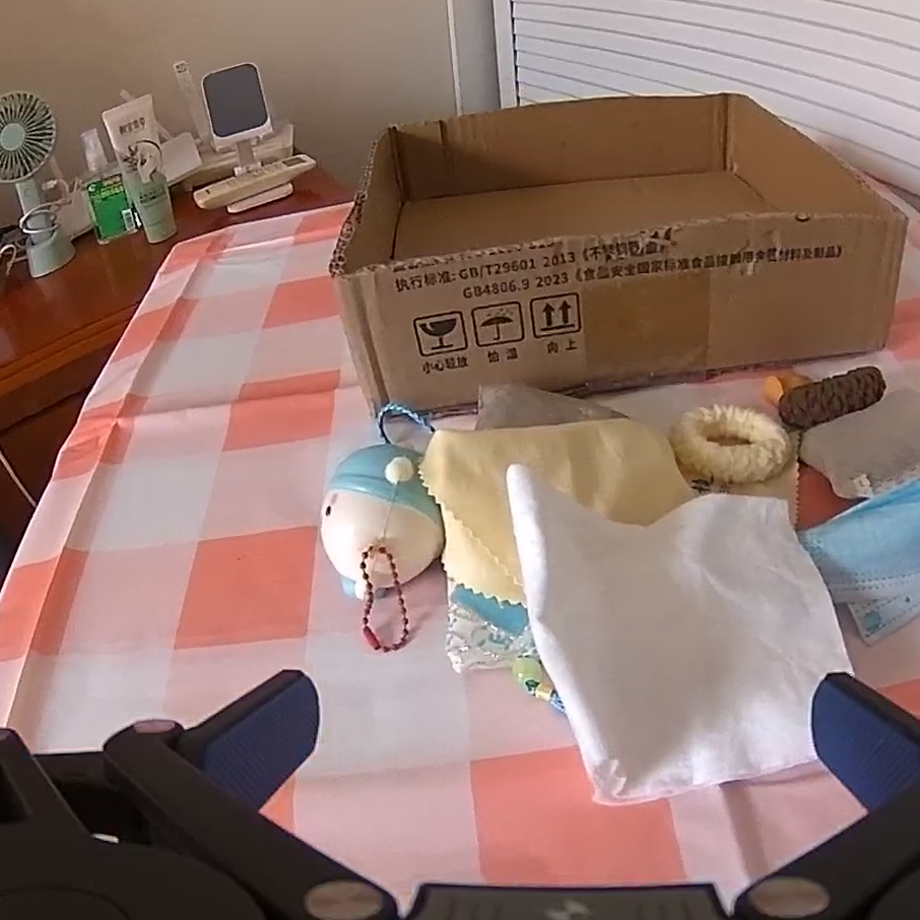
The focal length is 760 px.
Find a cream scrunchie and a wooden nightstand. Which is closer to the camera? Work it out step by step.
Cream scrunchie: pixel (729, 447), depth ≈ 29.3 cm
Wooden nightstand: pixel (36, 350), depth ≈ 54.0 cm
Compare the depths: 29.3 < 54.0
Closer: cream scrunchie
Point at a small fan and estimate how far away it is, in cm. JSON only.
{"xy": [13, 135], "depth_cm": 57.0}
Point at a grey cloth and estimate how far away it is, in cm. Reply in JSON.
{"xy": [899, 438], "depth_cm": 25.2}
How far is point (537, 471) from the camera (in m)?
0.255
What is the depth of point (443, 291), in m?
0.294
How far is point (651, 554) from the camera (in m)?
0.240
